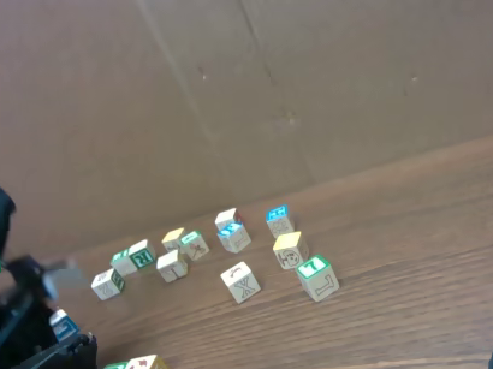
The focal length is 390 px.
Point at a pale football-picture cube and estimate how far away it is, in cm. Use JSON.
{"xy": [238, 277], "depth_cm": 43.1}
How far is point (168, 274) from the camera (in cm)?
53.6
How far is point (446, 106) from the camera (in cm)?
54.9
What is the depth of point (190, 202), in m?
0.717
